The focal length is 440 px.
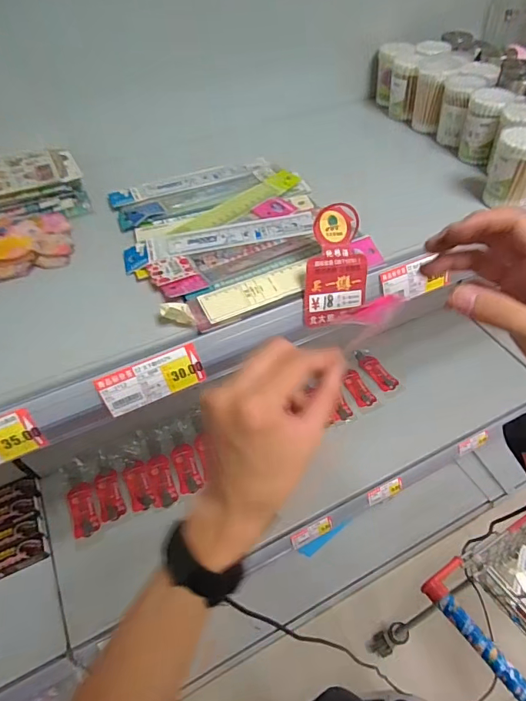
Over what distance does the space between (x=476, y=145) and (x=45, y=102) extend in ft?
2.050

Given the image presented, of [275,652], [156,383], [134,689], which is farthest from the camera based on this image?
[275,652]

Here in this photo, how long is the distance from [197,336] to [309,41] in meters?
0.659

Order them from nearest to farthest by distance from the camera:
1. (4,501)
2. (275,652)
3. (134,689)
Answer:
(134,689)
(4,501)
(275,652)

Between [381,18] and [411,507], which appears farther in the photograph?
[411,507]

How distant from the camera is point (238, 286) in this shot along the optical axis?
43.1cm

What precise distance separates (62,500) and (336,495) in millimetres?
614

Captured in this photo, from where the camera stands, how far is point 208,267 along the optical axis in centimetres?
46.2

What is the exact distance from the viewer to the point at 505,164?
476mm

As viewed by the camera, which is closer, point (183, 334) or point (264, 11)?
point (183, 334)

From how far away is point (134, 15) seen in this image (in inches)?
30.25

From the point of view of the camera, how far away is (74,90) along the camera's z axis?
2.466 feet

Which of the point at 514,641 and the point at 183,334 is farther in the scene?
the point at 514,641

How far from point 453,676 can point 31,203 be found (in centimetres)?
150.7

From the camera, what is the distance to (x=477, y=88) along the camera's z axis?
0.565m

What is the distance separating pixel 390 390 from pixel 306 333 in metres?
0.710

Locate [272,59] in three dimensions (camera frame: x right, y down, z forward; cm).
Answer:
(2.3, -50.1, 82.6)

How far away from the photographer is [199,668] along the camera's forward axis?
110.4 cm

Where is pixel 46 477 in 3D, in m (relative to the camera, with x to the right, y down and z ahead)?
(-0.470, 0.287, 0.987)

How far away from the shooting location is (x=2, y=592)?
2.934 feet

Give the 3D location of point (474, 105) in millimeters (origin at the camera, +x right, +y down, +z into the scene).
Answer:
(267, -301, 556)

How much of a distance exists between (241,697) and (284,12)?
1530 millimetres

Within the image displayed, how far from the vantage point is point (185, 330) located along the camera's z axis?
416 millimetres
